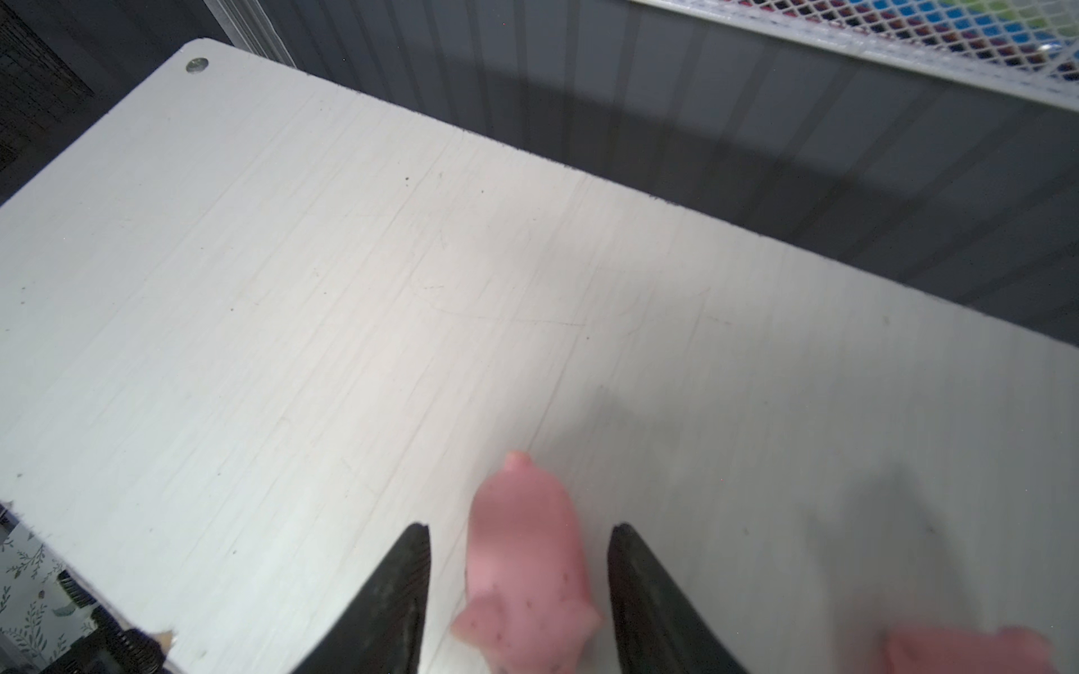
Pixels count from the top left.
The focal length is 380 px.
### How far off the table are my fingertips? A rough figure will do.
2 cm

